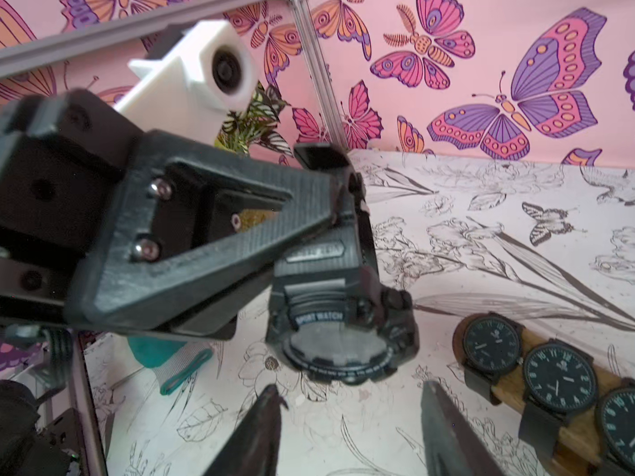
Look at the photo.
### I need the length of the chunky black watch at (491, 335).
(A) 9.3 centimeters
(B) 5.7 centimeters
B

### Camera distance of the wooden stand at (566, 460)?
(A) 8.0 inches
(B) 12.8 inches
A

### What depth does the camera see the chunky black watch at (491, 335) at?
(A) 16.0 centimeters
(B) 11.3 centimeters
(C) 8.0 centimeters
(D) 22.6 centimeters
D

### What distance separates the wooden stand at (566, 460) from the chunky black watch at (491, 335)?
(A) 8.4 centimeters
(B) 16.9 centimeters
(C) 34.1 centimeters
A

